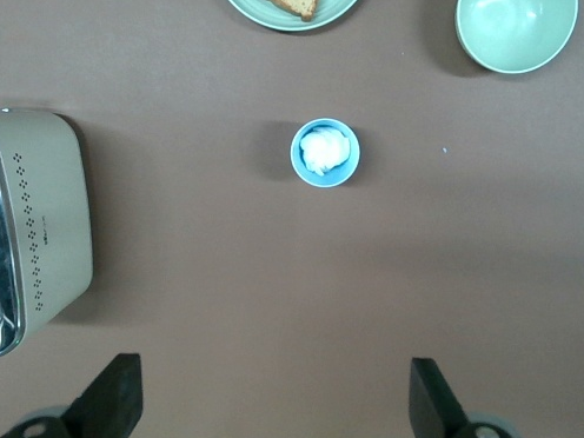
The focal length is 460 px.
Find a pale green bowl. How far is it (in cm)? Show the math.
Location: (517, 10)
Edge pixels: (457, 8), (577, 8)
Span in pixels = 577 − 457 = 120 px
Real span ≈ 13.1 cm
Distance = focal length × real span ÷ span in pixels = 460 × 13.1 ÷ 120 = 50.2 cm
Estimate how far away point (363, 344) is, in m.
0.65
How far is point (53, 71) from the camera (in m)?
0.57
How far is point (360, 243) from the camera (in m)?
0.62
